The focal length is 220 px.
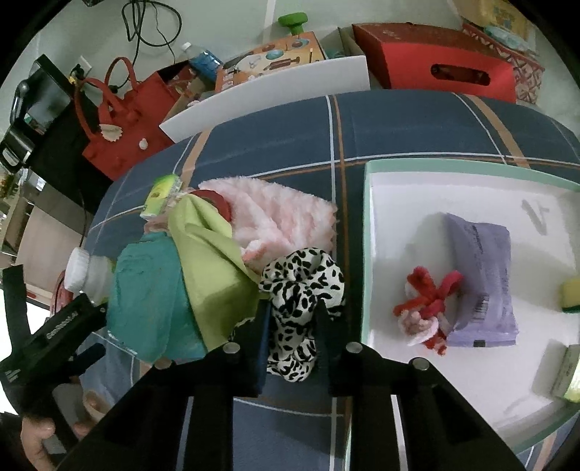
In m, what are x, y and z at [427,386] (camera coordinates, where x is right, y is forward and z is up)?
(0.043, 0.049, -0.042)

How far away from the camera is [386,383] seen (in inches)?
2.10

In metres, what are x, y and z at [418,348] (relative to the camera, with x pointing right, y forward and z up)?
(0.087, 0.120, -0.067)

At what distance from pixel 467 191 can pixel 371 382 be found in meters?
0.18

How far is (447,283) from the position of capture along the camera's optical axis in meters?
0.11

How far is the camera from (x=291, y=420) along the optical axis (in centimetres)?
12.9

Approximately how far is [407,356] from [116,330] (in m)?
0.20

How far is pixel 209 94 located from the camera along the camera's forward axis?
0.37 metres

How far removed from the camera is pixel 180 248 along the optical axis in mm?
121

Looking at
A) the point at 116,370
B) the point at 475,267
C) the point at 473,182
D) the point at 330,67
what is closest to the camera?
the point at 475,267

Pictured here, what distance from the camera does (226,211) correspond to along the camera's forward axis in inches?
7.25

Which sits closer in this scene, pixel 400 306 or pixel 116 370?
pixel 400 306

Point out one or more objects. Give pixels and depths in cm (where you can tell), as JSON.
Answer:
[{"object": "purple pack", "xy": [482, 283]}, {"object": "leopard-print scrunchie", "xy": [303, 286], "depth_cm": 11.4}, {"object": "plaid blue cloth", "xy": [399, 123], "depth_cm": 19.9}, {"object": "green cloth", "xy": [214, 261], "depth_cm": 13.7}]

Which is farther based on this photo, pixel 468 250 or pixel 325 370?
pixel 468 250

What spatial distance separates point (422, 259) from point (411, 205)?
0.05 meters

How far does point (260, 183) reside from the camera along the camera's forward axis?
0.643 ft

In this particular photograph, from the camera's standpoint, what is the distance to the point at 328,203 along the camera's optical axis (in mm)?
166

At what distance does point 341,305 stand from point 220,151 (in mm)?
257
